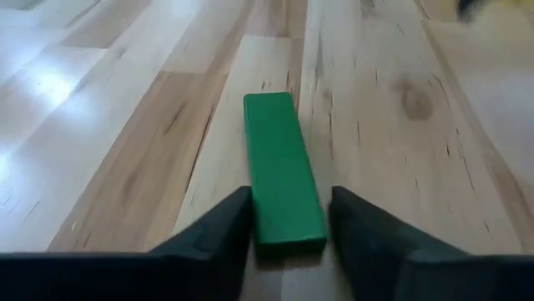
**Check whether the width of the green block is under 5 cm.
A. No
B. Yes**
B. Yes

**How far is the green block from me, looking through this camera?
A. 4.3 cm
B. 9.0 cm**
B. 9.0 cm

